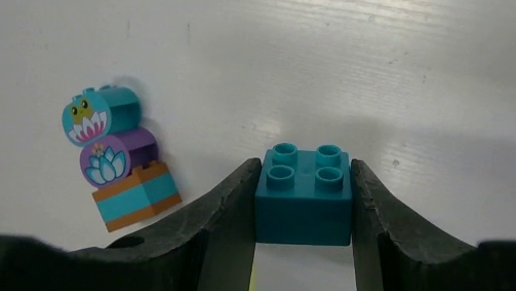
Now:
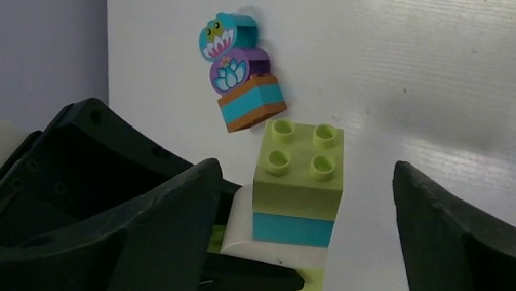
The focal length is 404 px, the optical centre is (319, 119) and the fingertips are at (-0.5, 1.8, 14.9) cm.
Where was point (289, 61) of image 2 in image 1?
[182, 147]
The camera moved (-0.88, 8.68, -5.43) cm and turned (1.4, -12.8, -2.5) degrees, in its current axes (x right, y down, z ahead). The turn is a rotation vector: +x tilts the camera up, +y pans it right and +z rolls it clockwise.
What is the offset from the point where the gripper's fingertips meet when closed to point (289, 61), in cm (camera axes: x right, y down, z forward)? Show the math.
In image 1: (182, 147)
Lens distortion: small
Corrected for the turn = (182, 147) rotated by (-1.4, 12.8, 2.5) degrees = (276, 152)
Disparity in y = 152 − 61 = 91 px
Pixels from centre = 152 − 119 = 33 px
Depth = (focal length × move down − pixels from centre × move ahead) / disparity = (404 × 8.68 − 33 × (-5.43)) / 91 = (3506.72 − (-179.19)) / 91 = 3685.91 / 91 = 40.5 cm
Right of the camera = (x − centre x) × depth / focal length = (289 − 319) × 40.5 / 404 = -3.0 cm
Down from the camera = (y − centre y) × depth / focal length = (61 − 119) × 40.5 / 404 = -5.8 cm
From the fingertips = (right, down, depth) − fingertips = (-3.0, -5.8, 40.5) − (-0.5, 1.8, 14.9) = (-2.5, -7.6, 25.6) cm
Would closing now pinch that exact spot? no
